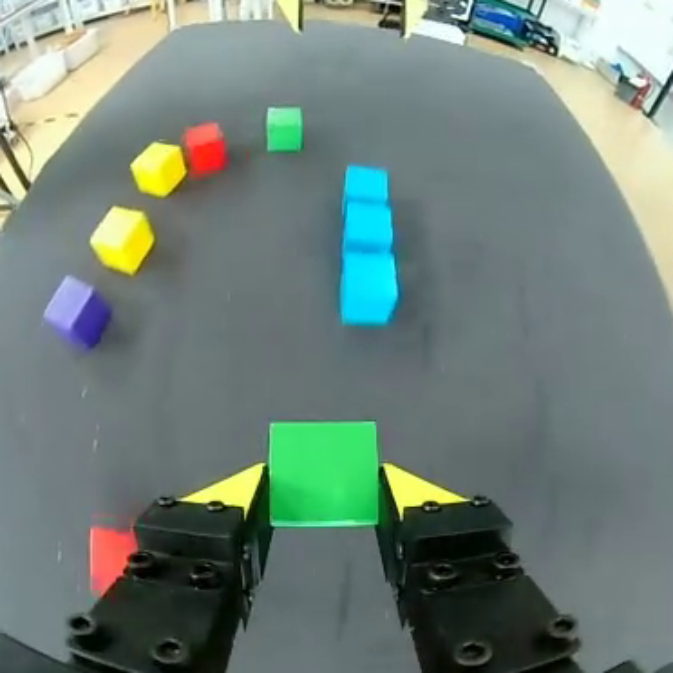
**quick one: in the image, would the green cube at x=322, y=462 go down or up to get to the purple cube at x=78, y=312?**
up

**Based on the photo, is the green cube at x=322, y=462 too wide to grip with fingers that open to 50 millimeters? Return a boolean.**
false

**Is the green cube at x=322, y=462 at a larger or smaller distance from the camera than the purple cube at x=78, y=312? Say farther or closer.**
closer

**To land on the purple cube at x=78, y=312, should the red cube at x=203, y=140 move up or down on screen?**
down

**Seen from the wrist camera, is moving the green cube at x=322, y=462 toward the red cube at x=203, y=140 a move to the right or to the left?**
left

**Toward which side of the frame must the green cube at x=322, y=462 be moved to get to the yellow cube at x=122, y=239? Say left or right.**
left

